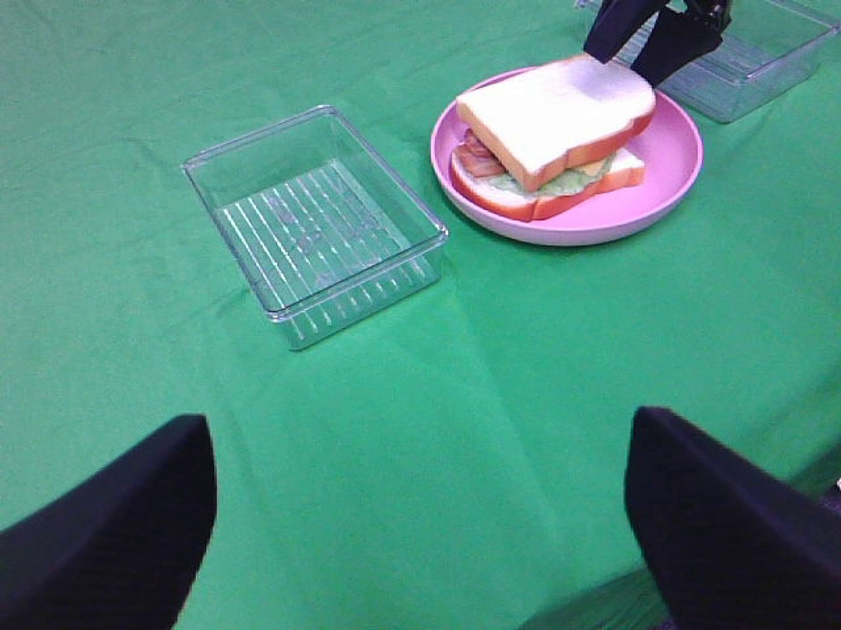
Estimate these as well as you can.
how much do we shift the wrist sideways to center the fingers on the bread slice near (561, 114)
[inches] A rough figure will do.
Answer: Roughly 5 inches to the right for the bread slice near (561, 114).
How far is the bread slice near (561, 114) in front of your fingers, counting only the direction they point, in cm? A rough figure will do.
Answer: 40 centimeters more.
